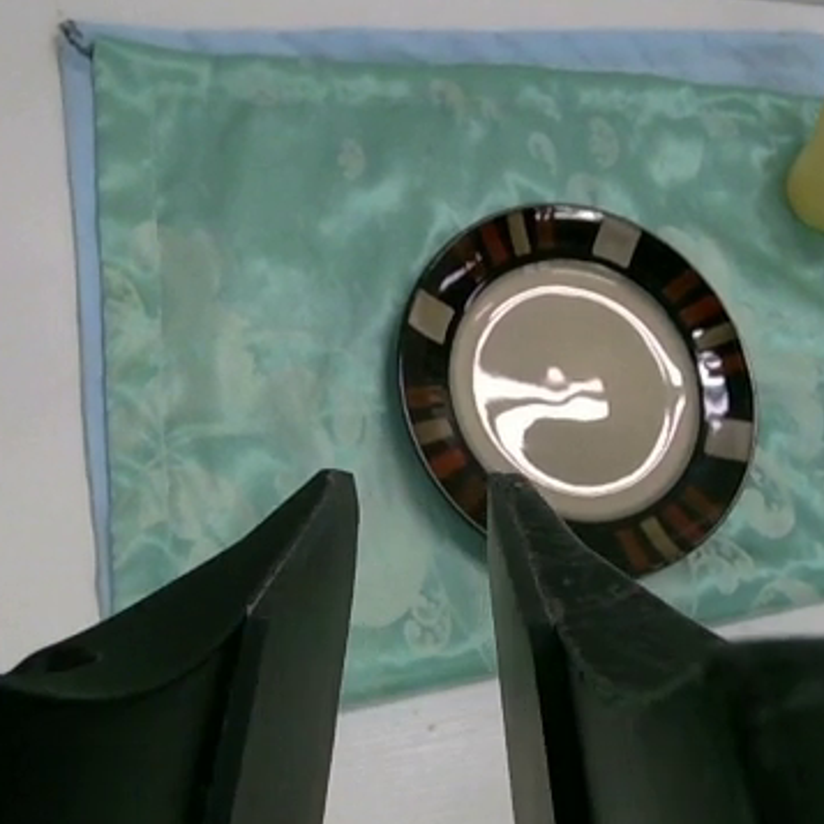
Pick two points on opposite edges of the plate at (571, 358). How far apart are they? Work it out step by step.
Real span ≈ 22.0 cm
Edge pixels: (402, 328), (753, 433)
Apparent span = √((753 − 402)² + (433 − 328)²) = 366 px
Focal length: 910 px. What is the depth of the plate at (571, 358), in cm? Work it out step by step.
Distance from the camera = focal length × real span ÷ apparent span = 910 × 22.0 ÷ 366 = 54.7 cm
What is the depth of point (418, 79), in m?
0.565
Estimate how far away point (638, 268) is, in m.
0.558
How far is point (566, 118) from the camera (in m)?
0.585
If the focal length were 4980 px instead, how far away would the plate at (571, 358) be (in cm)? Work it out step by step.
Distance from the camera = focal length × real span ÷ apparent span = 4980 × 22.0 ÷ 366 = 299.3 cm
